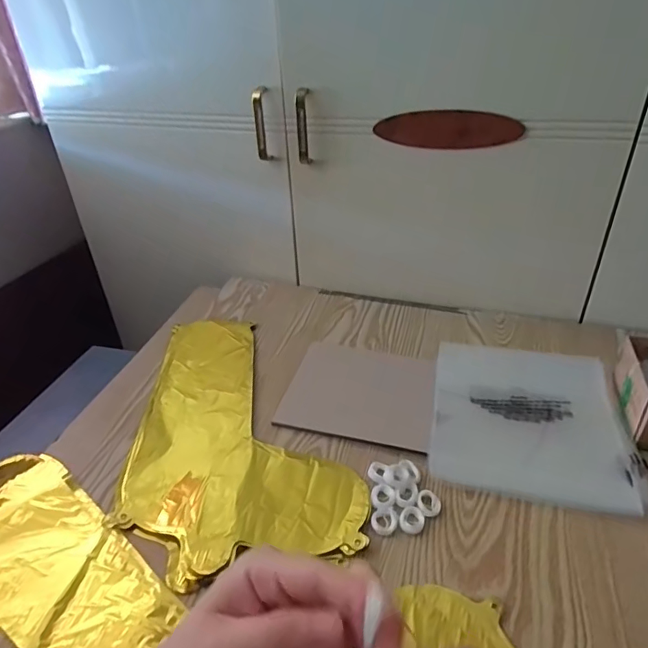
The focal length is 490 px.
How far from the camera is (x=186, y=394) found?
0.63 meters

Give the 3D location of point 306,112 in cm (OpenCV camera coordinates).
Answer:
(-2.6, -30.4, 70.0)

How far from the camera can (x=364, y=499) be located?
494mm

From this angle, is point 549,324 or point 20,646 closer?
point 20,646

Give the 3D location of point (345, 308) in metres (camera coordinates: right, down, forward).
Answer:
(0.036, -0.026, 0.806)

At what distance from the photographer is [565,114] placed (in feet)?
2.04

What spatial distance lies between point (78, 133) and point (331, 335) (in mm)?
651

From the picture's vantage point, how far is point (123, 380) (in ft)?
2.16

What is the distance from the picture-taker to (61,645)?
39.3cm

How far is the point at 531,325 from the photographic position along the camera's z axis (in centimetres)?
75.4

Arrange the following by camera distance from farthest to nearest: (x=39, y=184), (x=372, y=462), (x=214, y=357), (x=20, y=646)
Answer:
1. (x=39, y=184)
2. (x=214, y=357)
3. (x=372, y=462)
4. (x=20, y=646)

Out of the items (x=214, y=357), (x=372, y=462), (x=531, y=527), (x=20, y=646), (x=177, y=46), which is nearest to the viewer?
(x=20, y=646)

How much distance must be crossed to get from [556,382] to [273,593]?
516mm

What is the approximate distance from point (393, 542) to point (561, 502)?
178mm

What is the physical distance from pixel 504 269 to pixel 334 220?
0.28 m

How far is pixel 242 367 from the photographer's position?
680 mm

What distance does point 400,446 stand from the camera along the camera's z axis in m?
0.55

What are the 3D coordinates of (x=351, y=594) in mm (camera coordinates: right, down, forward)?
(11, 105, 189)

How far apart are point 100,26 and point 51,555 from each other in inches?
68.80

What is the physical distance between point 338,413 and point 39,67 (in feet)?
4.91

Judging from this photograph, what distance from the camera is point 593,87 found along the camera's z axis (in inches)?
23.68

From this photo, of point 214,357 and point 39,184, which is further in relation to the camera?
point 39,184

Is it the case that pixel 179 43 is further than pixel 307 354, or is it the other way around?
pixel 179 43
